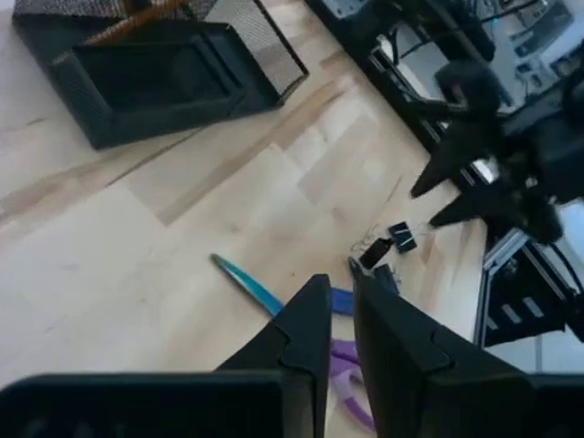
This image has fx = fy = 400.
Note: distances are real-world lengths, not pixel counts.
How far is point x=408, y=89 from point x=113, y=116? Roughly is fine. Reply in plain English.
The straight-line distance between point x=408, y=89 and point x=113, y=116 is 48 centimeters.
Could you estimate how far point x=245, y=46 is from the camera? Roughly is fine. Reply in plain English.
The depth at point x=245, y=46 is 40 centimeters.
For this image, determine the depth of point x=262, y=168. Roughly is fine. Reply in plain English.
The camera's distance to point x=262, y=168 comes out to 35 centimeters.
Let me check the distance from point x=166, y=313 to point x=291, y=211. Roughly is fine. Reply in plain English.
The straight-line distance between point x=166, y=313 and point x=291, y=211 is 15 centimeters.
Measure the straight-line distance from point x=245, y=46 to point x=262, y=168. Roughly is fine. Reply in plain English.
Point x=245, y=46 and point x=262, y=168 sit about 14 centimeters from each other.
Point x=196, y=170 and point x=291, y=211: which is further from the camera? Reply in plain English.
For point x=196, y=170 versus point x=291, y=211, the deeper object is point x=291, y=211.
